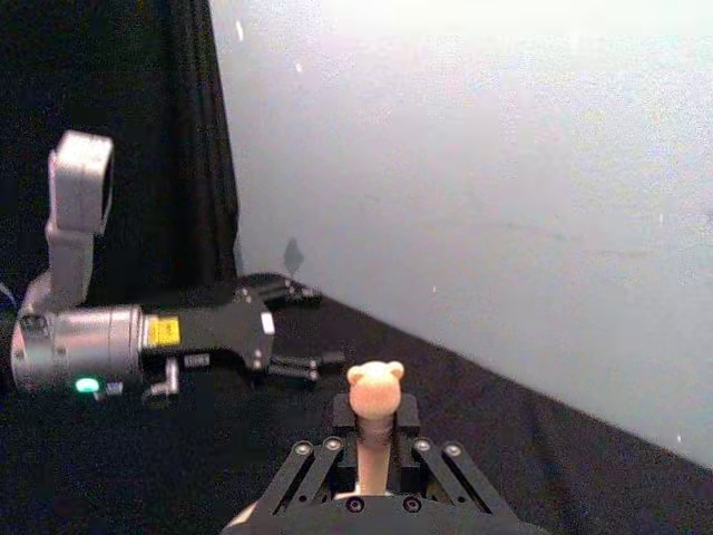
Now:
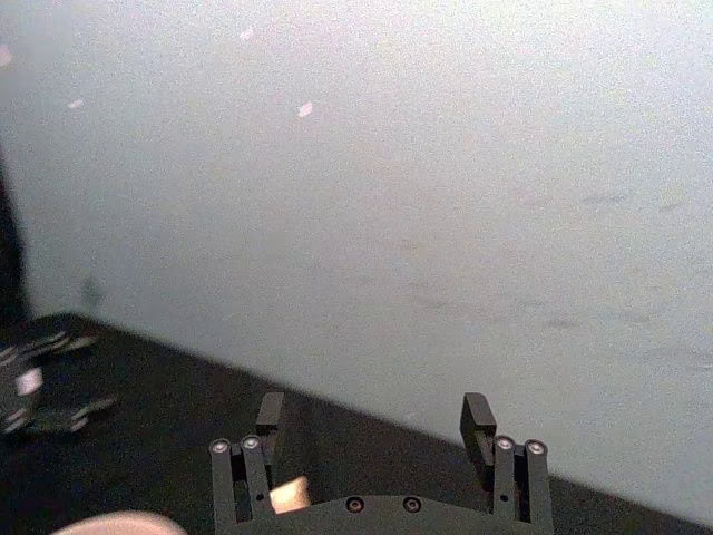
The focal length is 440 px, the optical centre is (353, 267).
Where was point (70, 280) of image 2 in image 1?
[275, 242]
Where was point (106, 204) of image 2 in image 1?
[317, 167]
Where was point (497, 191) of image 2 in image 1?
out of view
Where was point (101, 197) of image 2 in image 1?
[313, 160]
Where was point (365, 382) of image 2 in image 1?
[610, 386]
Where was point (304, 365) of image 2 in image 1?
[524, 353]
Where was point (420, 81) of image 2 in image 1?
out of view
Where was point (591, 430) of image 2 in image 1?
out of view
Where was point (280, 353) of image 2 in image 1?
[493, 337]
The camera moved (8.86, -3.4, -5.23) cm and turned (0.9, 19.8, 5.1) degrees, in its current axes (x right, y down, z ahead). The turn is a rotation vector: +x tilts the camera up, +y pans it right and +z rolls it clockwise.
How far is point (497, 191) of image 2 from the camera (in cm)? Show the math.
Same point in image 1: out of view, so can't triangulate
Depth by eye ≈ 41.4 cm
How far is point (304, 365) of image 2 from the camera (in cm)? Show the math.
Same point in image 1: (524, 353)
Lens distortion: small
With the camera's turn undone = (524, 353) rotated by (-0.9, -19.8, -5.1) degrees = (371, 346)
Disparity in x = 371 − 304 = 67 px
Pixels from centre = 371 − 353 = 18 px
Depth = (focal length × move right − pixels from centre × move ahead) ÷ disparity = (440 × 8.86 − 18 × (-5.23)) ÷ 67 = (3898.4 − (-94.14)) ÷ 67 = 3992.54 ÷ 67 = 59.6 cm
